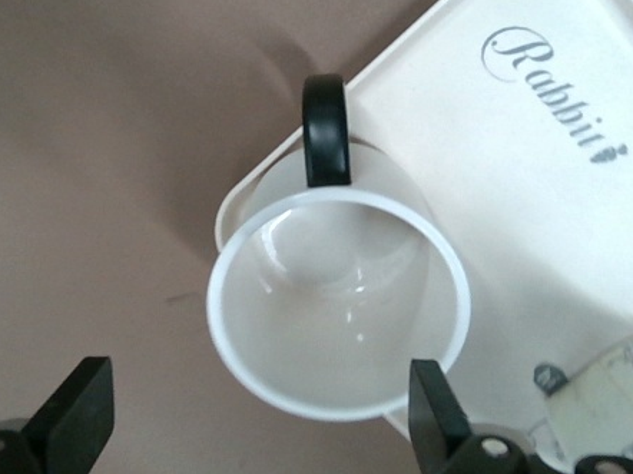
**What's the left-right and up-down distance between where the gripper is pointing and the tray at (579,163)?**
right 14.6 cm; up 6.3 cm

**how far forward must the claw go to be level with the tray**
about 10.6 cm

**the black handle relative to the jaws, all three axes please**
right 2.0 cm; up 9.2 cm; forward 3.9 cm

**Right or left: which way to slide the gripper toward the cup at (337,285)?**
right

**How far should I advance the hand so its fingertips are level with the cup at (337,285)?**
about 12.1 cm

